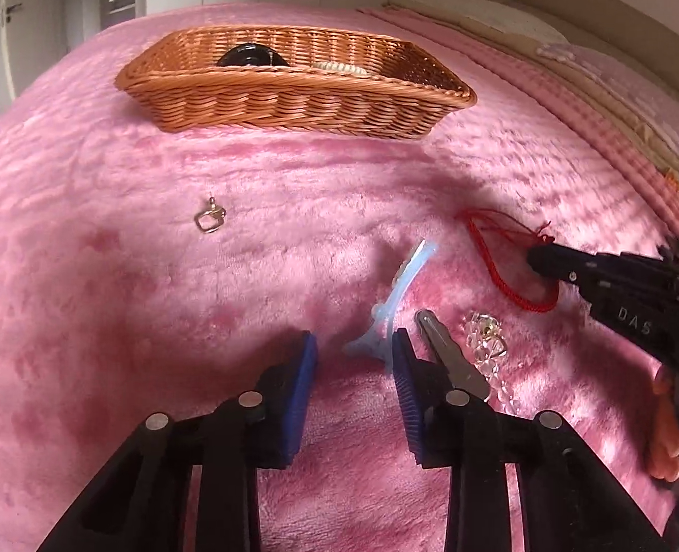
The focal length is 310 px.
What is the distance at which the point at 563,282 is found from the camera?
0.574ft

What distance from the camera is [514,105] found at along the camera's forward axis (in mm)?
435

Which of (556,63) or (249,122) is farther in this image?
(556,63)

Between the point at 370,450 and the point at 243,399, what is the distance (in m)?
0.055

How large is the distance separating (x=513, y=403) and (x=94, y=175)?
0.291m

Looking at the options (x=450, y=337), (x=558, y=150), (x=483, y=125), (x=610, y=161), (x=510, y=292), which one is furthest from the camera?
(x=610, y=161)

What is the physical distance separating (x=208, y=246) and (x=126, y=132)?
0.166m

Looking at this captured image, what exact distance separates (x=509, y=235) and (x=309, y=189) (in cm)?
13.9

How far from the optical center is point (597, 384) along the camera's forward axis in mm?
131

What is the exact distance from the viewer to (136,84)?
0.147 m

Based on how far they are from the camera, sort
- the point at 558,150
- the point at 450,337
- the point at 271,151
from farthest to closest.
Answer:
the point at 558,150 > the point at 271,151 > the point at 450,337

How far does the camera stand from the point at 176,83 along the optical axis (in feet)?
0.505

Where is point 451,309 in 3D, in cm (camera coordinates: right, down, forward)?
(5.6, 1.7, 14.9)

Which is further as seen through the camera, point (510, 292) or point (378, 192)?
point (378, 192)

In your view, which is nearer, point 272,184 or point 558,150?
point 272,184

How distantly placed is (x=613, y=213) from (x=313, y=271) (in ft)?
1.250

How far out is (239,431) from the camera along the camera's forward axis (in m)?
0.065

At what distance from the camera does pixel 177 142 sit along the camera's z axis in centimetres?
19.9

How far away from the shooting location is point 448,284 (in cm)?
15.9

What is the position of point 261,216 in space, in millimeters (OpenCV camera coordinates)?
(-43, -32, 166)

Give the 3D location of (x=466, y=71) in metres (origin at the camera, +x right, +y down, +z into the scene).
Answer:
(0.262, -0.426, 0.516)

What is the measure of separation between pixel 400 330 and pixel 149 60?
286 millimetres

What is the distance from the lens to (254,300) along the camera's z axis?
0.134 m
